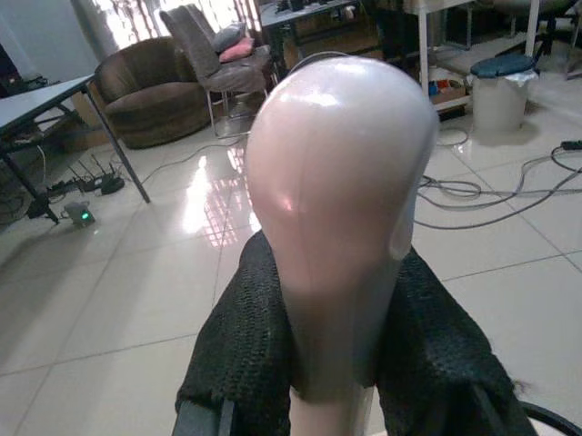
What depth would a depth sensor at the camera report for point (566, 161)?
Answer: 1.284 meters
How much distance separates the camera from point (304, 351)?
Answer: 0.067 meters
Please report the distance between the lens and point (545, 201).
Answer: 1.147 meters
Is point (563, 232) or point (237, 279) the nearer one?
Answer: Point (237, 279)
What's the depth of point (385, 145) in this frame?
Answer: 0.065 meters
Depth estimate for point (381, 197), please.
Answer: 0.067 meters
